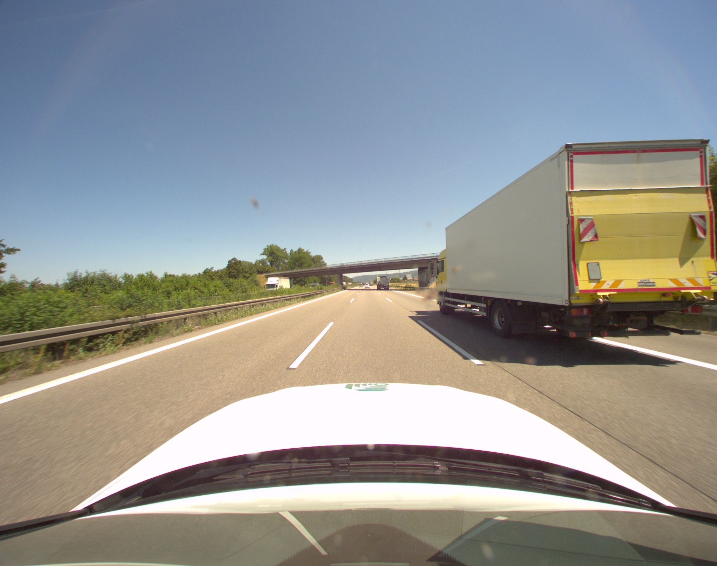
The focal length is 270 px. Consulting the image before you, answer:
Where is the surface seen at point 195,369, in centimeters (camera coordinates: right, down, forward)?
(-310, 160, 494)

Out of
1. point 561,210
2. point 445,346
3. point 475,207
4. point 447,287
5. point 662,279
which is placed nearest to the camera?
point 662,279

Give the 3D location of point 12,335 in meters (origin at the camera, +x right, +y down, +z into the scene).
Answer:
(-7.14, 1.08, 5.45)

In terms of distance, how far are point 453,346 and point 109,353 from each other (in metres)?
7.91

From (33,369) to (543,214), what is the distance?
10468mm

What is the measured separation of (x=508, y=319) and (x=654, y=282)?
11.1 feet

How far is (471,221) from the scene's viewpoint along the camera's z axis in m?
9.05

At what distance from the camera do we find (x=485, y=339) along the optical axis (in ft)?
23.5

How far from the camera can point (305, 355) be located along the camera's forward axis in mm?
5805

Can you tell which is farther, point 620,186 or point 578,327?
point 578,327

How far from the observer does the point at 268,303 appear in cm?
1913

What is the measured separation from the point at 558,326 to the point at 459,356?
7.74ft

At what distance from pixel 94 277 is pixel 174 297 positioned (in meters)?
34.3

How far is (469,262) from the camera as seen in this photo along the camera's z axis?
932cm

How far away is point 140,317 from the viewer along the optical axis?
7574 millimetres

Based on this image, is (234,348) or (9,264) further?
(9,264)

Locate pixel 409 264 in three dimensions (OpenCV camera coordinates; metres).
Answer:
(10.38, -3.77, 60.60)

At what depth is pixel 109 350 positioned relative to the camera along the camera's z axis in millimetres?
6602

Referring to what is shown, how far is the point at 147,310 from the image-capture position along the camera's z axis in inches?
316

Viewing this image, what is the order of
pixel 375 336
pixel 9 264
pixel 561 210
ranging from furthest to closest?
pixel 9 264
pixel 375 336
pixel 561 210

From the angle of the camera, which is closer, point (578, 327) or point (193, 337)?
point (578, 327)

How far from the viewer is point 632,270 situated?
3815 mm

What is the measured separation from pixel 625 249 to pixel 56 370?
9.68 meters
